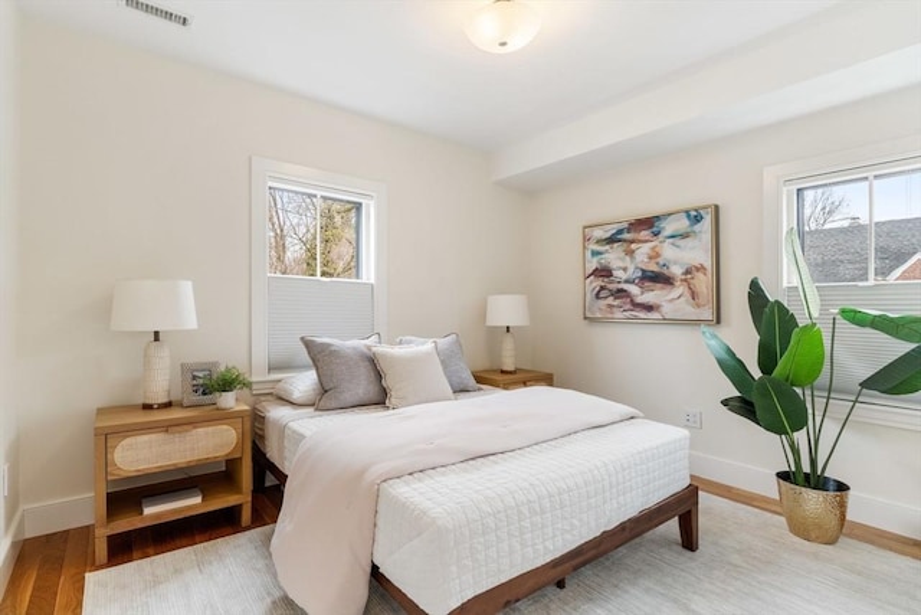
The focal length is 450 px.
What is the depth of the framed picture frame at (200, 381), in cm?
255.5
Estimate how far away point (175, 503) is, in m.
2.293
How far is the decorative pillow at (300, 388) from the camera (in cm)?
271.5
